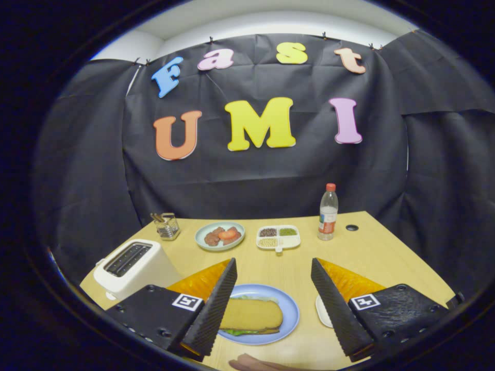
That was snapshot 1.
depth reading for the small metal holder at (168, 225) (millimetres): 626
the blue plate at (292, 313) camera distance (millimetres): 228
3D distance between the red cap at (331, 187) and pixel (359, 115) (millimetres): 612
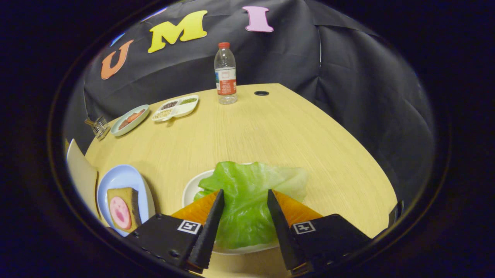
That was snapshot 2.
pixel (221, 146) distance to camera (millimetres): 236
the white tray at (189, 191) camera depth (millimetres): 152
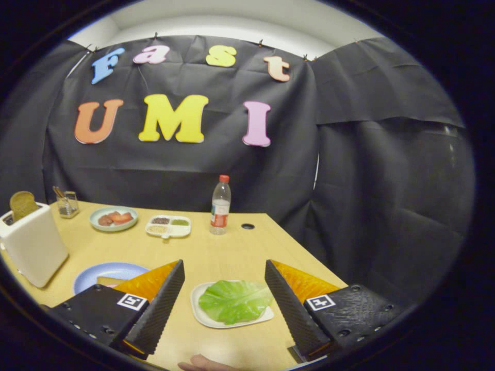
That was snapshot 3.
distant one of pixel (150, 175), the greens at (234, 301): pixel (150, 175)
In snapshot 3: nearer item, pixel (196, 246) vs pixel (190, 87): pixel (196, 246)
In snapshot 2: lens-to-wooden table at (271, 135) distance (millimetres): 259
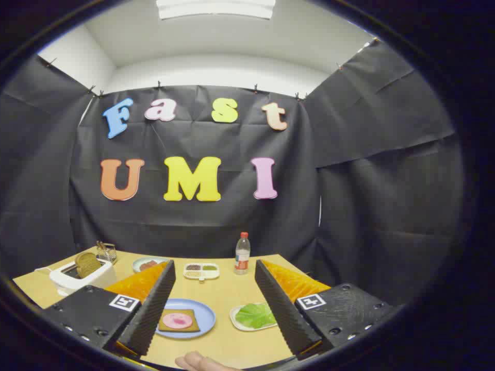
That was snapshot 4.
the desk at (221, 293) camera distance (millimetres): 475
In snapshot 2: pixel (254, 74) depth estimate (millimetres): 646
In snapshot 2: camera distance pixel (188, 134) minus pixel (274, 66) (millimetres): -363
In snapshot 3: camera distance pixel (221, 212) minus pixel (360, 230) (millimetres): -131
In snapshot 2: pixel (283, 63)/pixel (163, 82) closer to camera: pixel (163, 82)
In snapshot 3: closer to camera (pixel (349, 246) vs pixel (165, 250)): pixel (165, 250)
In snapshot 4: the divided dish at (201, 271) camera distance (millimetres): 622
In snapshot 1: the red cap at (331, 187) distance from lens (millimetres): 479
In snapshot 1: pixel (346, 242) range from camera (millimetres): 477
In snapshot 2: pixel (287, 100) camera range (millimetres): 400
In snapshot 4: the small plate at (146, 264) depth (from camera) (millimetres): 584
